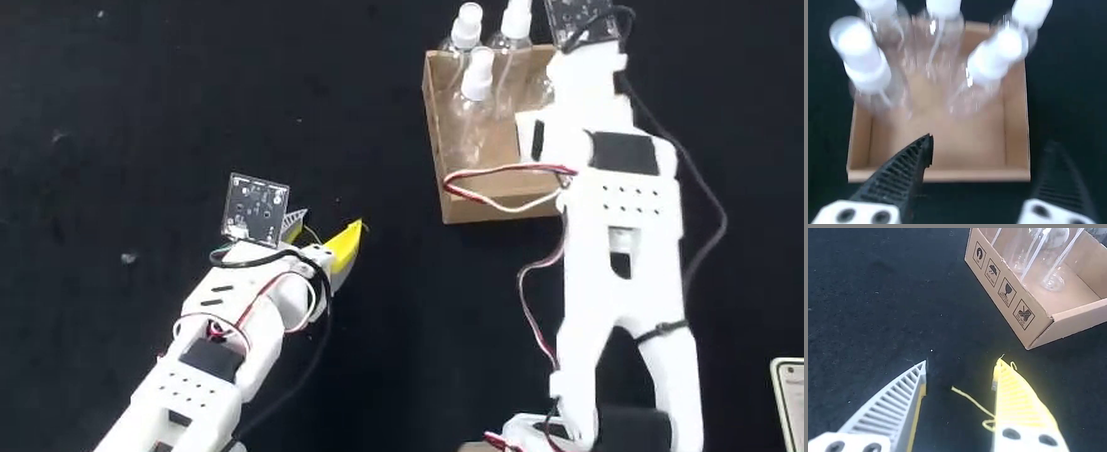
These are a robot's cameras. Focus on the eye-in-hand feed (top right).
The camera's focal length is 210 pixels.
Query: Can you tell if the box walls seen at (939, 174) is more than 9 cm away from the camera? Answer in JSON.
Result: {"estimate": true}
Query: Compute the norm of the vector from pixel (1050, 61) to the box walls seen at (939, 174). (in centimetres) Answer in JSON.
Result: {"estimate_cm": 19.0}
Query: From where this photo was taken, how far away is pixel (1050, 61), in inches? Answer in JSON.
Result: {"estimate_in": 10.1}
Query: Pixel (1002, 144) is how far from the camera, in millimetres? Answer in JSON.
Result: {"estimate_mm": 234}
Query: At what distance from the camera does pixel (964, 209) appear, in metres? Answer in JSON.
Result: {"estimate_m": 0.220}
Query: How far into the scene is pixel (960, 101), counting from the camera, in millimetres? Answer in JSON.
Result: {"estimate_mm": 234}
